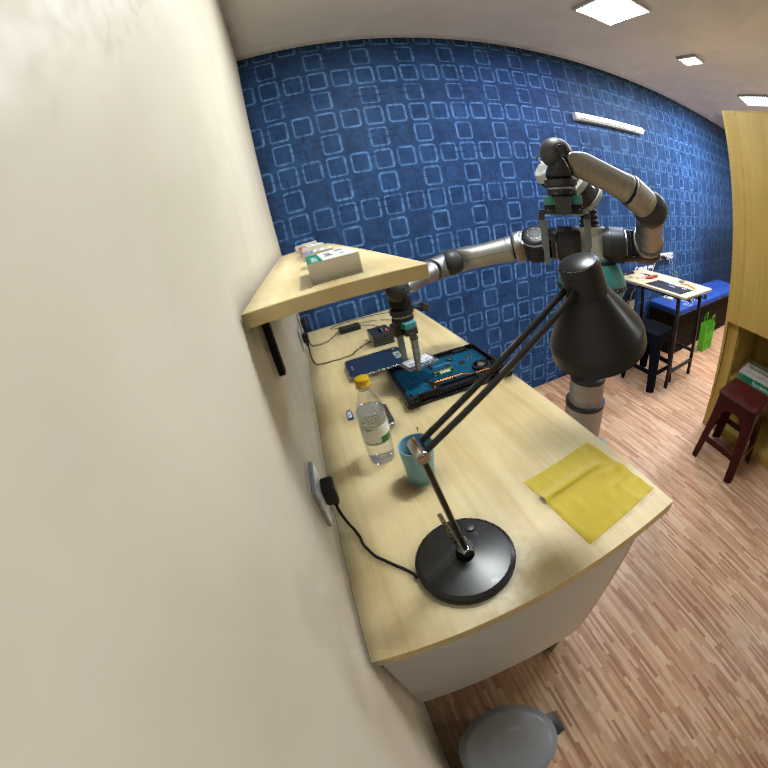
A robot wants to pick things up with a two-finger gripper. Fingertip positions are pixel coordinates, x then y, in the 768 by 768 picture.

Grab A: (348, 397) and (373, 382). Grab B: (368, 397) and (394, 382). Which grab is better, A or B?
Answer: A

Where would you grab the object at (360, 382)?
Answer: [[352, 394], [376, 387]]

